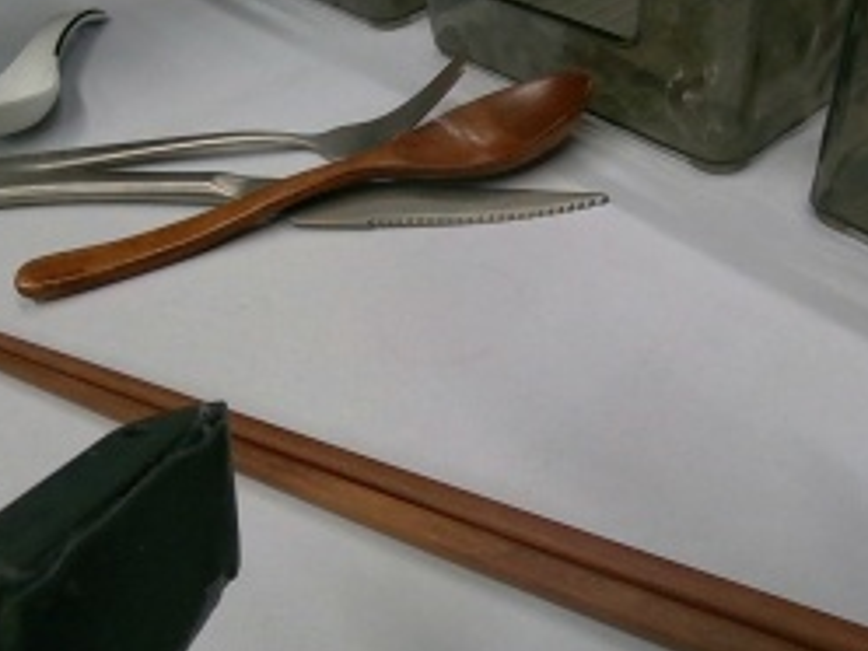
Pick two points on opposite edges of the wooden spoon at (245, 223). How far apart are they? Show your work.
Actual span ~ 17.6 cm
Endpoints: (36, 300), (585, 100)
Span in pixels = sqrt((585 - 36)**2 + (300 - 100)**2) = 584 px
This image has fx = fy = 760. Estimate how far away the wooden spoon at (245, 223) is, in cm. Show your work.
Distance from the camera = focal length * actual span / span in pixels = 760 * 17.6 / 584 = 22.9 cm
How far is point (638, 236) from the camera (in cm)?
21.4
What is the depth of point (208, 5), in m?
0.372
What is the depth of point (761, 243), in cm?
20.7
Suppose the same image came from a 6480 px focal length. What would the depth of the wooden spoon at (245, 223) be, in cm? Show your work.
Distance from the camera = focal length * actual span / span in pixels = 6480 * 17.6 / 584 = 195.3 cm
